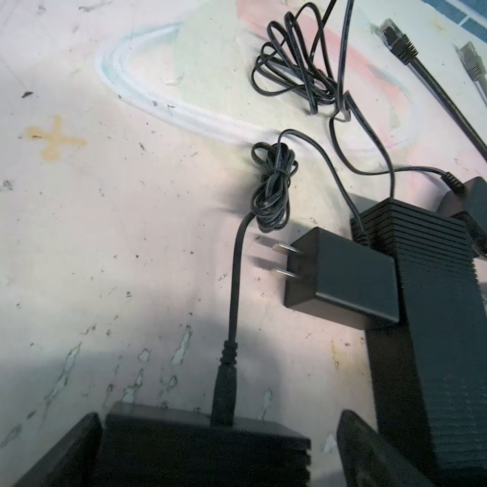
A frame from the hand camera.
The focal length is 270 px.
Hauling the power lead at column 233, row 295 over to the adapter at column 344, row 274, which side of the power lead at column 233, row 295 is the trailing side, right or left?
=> left
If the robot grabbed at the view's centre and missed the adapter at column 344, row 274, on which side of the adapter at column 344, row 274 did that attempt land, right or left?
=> left
